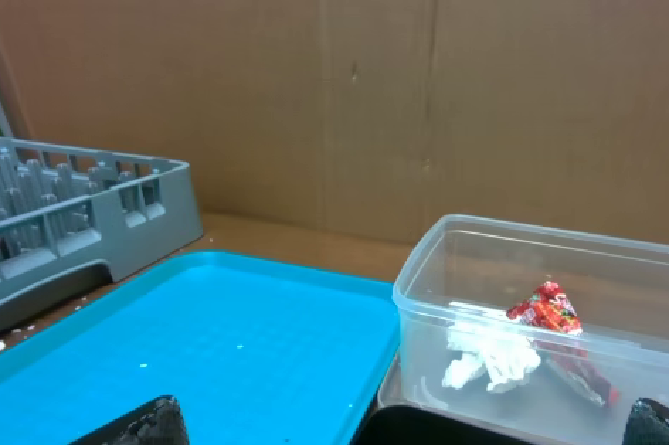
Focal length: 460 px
Distance from the fingertips to the red wrapper located at (546, 311): 35.2 cm.
